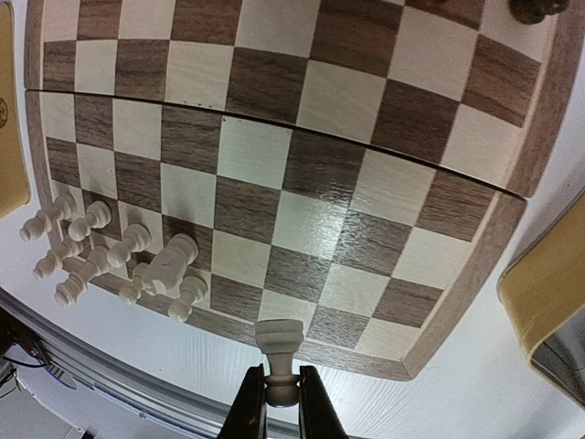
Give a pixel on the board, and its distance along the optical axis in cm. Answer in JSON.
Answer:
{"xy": [319, 210], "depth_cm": 13.9}

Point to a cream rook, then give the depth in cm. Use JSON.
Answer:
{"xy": [279, 339], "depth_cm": 8.9}

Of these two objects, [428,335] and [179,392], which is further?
[179,392]

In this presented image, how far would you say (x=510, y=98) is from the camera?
0.318ft

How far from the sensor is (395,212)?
132mm

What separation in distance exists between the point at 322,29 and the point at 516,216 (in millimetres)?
117

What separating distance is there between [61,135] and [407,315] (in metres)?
0.224

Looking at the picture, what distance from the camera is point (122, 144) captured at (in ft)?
0.473

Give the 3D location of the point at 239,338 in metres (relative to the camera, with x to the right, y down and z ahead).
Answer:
(-0.030, 0.078, 0.195)

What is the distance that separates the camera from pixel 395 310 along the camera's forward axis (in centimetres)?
15.8

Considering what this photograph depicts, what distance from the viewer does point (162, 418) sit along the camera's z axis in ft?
1.115

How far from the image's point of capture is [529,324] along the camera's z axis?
121 millimetres

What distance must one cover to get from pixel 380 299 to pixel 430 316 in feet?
0.104

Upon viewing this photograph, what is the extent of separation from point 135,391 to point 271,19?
40.4 cm

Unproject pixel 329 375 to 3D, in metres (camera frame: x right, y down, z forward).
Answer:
(0.036, 0.127, 0.234)

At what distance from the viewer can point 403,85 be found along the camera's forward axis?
0.107 meters

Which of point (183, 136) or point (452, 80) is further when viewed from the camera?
point (183, 136)

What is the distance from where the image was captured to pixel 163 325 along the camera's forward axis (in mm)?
248

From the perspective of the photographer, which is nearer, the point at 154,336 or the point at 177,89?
the point at 177,89
